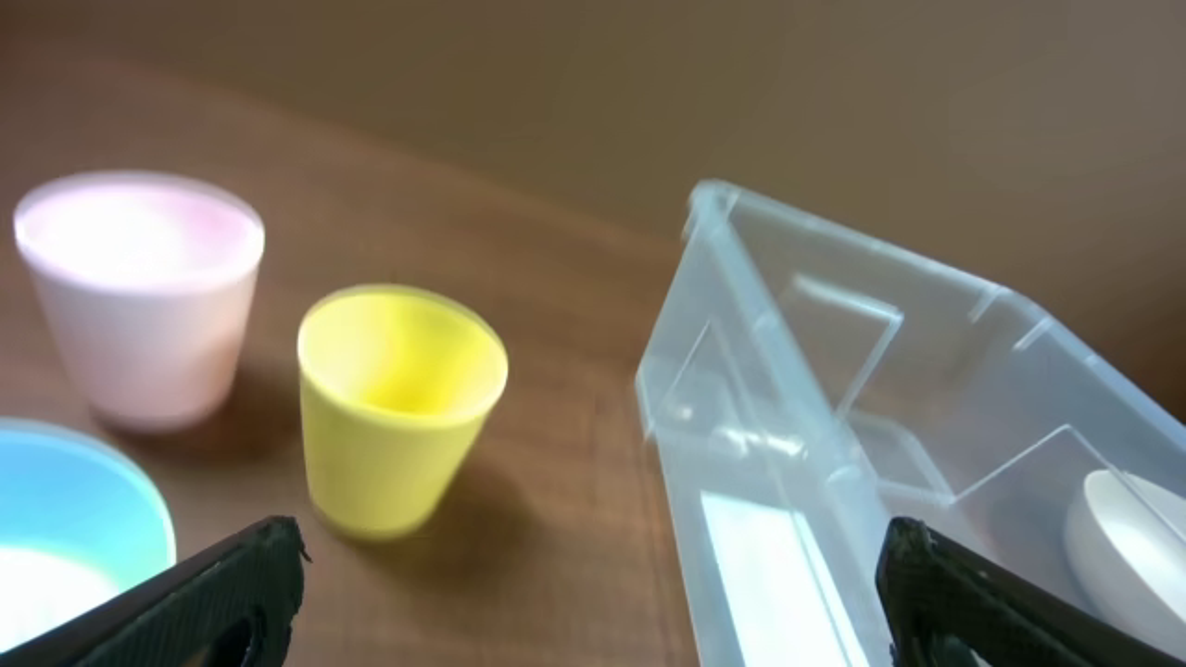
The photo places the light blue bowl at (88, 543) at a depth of 196 mm.
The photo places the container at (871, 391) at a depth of 453 mm.
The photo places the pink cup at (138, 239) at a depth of 255 mm.
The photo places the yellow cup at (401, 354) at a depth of 266 mm.
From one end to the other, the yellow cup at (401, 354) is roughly 103 mm.
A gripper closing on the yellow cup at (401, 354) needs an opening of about 66 mm.
